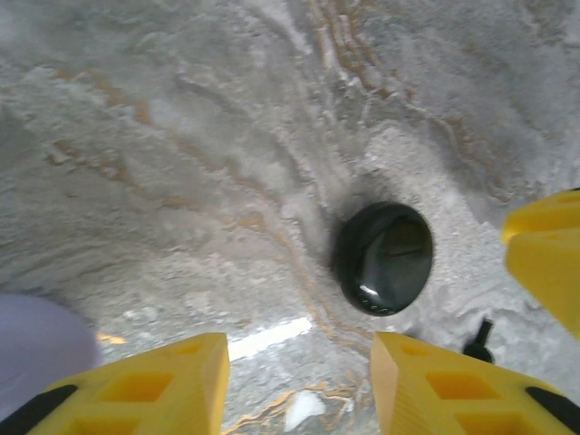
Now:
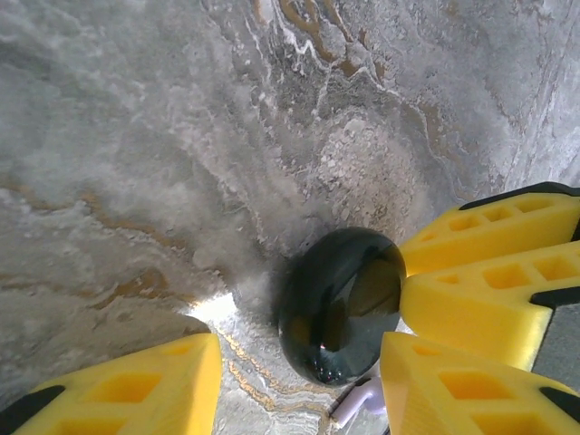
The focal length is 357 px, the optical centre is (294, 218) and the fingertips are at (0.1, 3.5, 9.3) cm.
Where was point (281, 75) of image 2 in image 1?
[337, 99]
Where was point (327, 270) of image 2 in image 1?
[365, 228]
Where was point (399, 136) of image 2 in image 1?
[428, 142]
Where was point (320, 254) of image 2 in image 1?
[361, 217]
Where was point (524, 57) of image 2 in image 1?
[551, 80]
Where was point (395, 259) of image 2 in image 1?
[424, 229]
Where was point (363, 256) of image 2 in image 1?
[394, 219]
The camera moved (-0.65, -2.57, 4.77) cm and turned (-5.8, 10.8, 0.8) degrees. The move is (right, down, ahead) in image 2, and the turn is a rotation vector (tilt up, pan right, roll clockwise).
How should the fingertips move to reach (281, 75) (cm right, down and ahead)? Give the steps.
In image 1: (337, 99)
Lens distortion: small
Corrected for the turn = (337, 99) rotated by (5.8, -10.8, -0.8) degrees = (268, 58)
Disparity in y = 58 - 75 = -17 px
Pixels from centre = 58 - 218 = -160 px
Depth = (focal length * move down - pixels from centre * move ahead) / disparity = (357 * (-2.57) - (-160) * 4.77) / (-17) = (-917.49 - (-763.2)) / (-17) = -154.29 / (-17) = 9.1 cm
Right of the camera = (x - centre x) * depth / focal length = (281 - 294) * 9.1 / 357 = -0.3 cm
Down from the camera = (y - centre y) * depth / focal length = (75 - 218) * 9.1 / 357 = -3.6 cm
Offset = (right, down, depth) - fingertips = (-0.3, -3.6, 9.1) - (0.1, 3.5, 9.3) = (-0.4, -7.1, -0.2) cm
Would the fingertips close on that exact spot? no
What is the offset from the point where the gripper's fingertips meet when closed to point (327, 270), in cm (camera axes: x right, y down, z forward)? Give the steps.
In image 1: (365, 228)
Lens distortion: small
Corrected for the turn = (365, 228) rotated by (5.8, -10.8, -0.8) degrees = (297, 191)
Disparity in y = 191 - 270 = -79 px
Pixels from centre = 191 - 218 = -27 px
Depth = (focal length * move down - pixels from centre * move ahead) / disparity = (357 * (-2.57) - (-27) * 4.77) / (-79) = (-917.49 - (-128.79)) / (-79) = -788.7 / (-79) = 10.0 cm
Right of the camera = (x - centre x) * depth / focal length = (327 - 294) * 10.0 / 357 = 0.9 cm
Down from the camera = (y - centre y) * depth / focal length = (270 - 218) * 10.0 / 357 = 1.5 cm
Offset = (right, down, depth) - fingertips = (0.9, 1.5, 10.0) - (0.1, 3.5, 9.3) = (0.8, -2.0, 0.7) cm
Would the fingertips close on that exact spot? maybe
